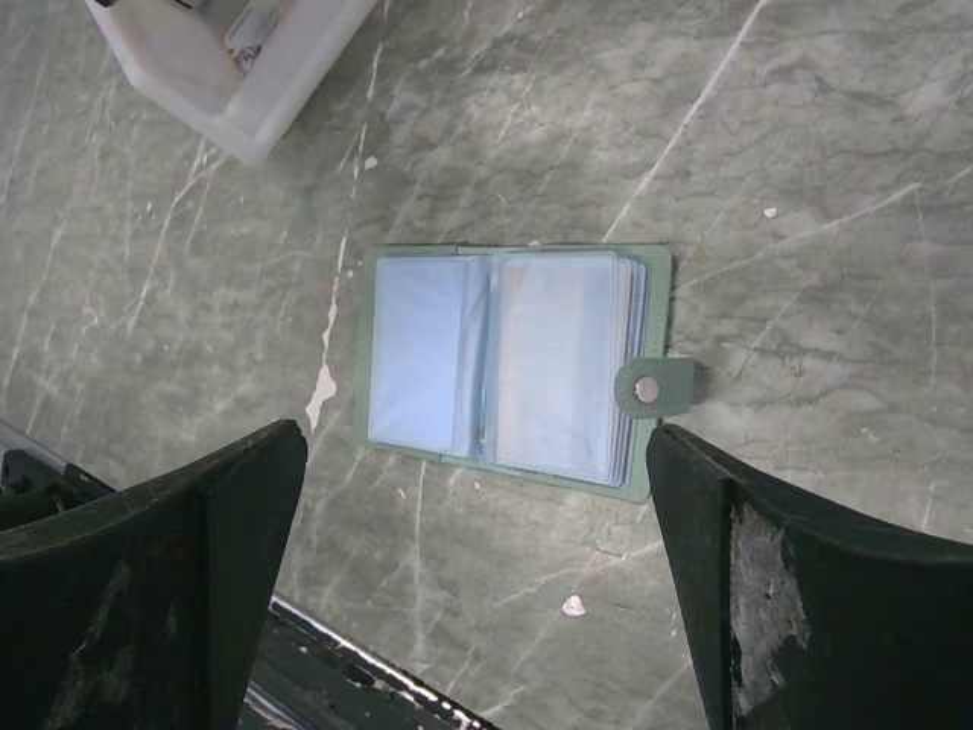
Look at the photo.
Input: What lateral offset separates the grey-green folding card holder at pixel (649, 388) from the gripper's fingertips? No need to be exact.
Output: Best guess: 6 centimetres right.
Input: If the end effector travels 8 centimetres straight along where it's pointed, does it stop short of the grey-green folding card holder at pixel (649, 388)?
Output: No.
